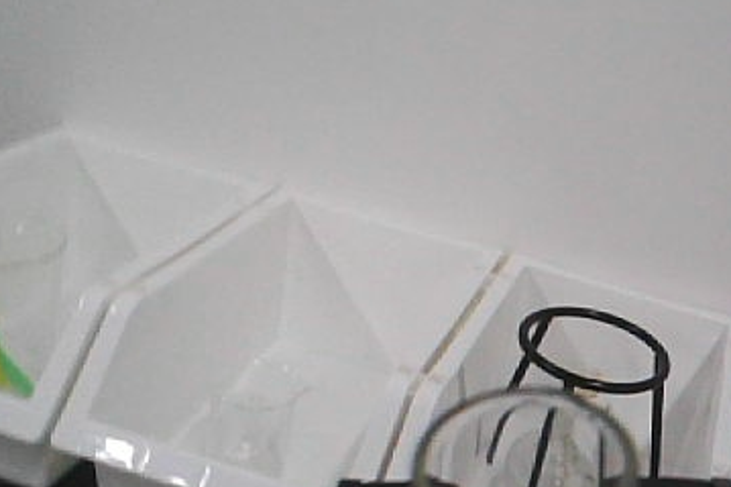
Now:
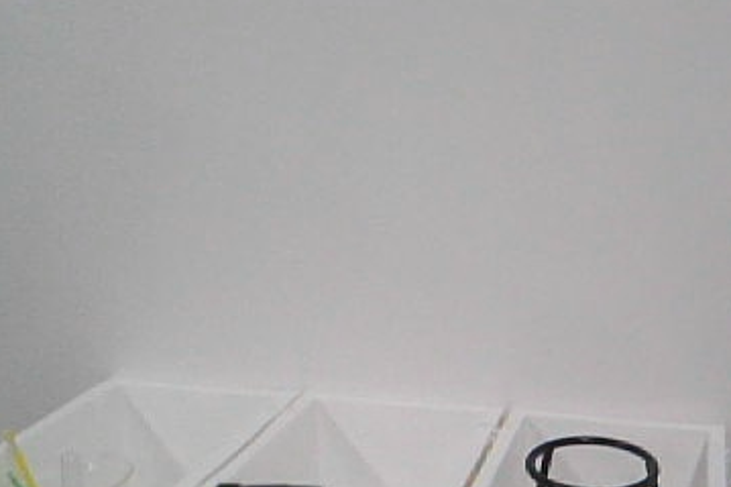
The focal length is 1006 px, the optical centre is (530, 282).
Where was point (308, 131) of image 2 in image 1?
out of view
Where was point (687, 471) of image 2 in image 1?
[696, 358]
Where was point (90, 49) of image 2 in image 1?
out of view
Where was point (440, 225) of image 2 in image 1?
[471, 25]
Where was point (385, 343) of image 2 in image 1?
[382, 152]
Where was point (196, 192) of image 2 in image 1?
out of view
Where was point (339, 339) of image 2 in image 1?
[329, 136]
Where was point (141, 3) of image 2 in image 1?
out of view
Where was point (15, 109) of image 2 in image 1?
out of view
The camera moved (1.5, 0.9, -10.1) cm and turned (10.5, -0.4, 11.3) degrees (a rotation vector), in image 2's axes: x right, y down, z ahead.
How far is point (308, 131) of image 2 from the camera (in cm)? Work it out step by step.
Match in image 1: out of view, so can't triangulate
Depth by eye: about 70.9 cm
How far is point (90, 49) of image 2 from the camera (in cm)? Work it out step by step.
Match in image 1: out of view, so can't triangulate
Depth by eye: about 72.1 cm
